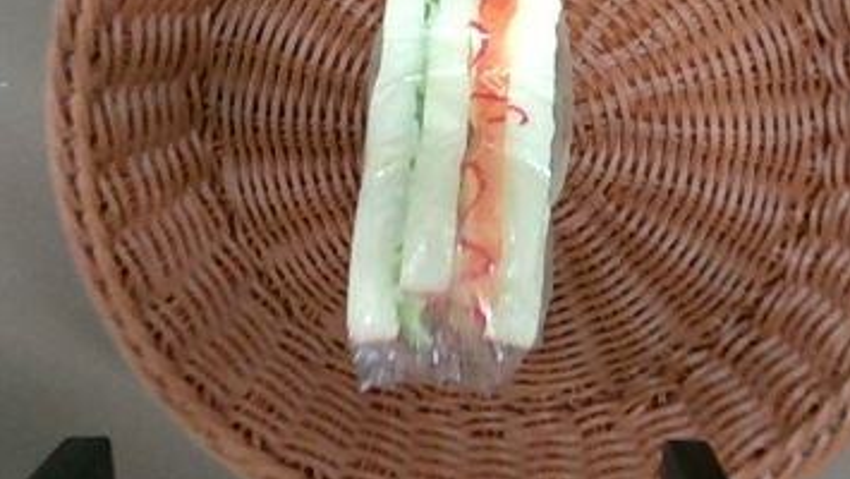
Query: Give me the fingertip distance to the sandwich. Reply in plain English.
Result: Something like 95 millimeters.
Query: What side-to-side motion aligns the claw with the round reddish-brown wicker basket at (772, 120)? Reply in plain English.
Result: About 119 millimeters to the right.
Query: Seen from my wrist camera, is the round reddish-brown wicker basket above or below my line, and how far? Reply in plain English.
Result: You need 38 millimeters up.
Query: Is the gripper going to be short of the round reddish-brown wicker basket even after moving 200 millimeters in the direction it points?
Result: No
